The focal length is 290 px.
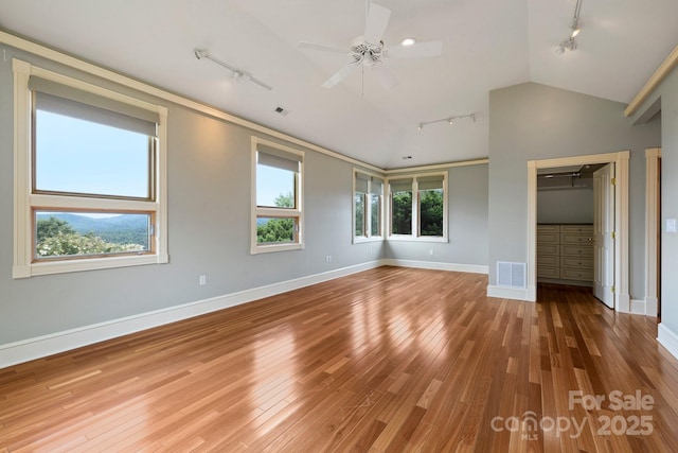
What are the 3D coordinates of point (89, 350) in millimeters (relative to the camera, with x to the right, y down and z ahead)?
(-2341, 1163, 2758)

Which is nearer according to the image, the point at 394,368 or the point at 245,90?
the point at 394,368

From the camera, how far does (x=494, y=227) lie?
4.75m

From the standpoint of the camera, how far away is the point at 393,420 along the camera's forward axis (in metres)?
1.77

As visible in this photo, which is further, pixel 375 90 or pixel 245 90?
pixel 375 90

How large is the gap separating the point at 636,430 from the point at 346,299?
3.36m

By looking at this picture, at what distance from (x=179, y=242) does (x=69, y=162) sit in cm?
130

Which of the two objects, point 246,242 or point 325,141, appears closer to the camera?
point 246,242

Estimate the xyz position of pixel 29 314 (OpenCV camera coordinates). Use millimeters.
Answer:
(-2690, 763, 2551)

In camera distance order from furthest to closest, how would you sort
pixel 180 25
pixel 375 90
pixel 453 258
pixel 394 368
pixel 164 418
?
pixel 453 258
pixel 375 90
pixel 180 25
pixel 394 368
pixel 164 418

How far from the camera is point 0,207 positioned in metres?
2.42

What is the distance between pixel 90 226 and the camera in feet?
9.91

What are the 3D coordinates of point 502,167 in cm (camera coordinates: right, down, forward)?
(260, -94, 468)

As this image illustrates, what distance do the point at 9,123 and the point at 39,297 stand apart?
4.93 feet

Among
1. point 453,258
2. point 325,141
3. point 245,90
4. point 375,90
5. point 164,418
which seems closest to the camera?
point 164,418

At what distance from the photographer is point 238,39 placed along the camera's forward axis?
3207 millimetres

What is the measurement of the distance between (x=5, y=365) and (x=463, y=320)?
4.44 m

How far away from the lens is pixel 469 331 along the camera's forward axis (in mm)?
3254

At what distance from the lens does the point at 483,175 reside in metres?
7.00

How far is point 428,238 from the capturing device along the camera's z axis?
775 cm

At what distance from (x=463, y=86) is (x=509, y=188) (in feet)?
5.68

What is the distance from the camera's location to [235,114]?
4.24 metres

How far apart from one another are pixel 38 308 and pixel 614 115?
698 centimetres
